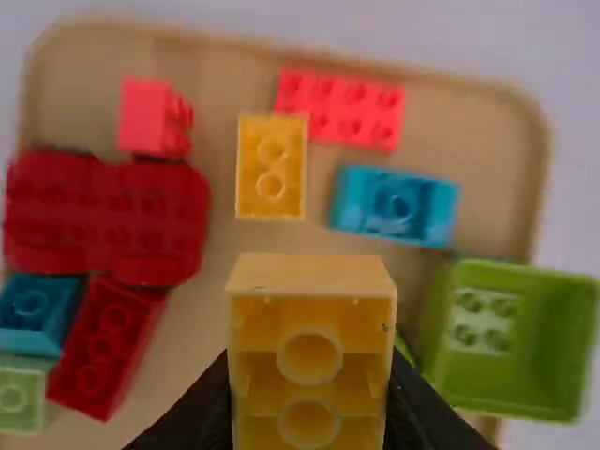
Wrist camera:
From the camera, how far is the open box at [511, 337]? Answer in centimeters. A rough figure will do. Leave out the unit. Answer: 18
I'm trying to figure out if the two-stud brick at [272, 169] or pixel [302, 403] is closer to the camera. Which? Answer: pixel [302, 403]
Is the large block at [311, 278] out past 10 cm from the camera? Answer: no
Checking: how far is the tray at [483, 118] from my camera right now? Answer in centimeters. A rough figure will do. Leave out the unit. Answer: 19
the camera and the long brick at [342, 108] less than 9 cm apart? Answer: no
Estimate the camera's range to pixel [248, 144]. Answer in centimeters. A rough figure will do. Leave out the unit. Answer: 17
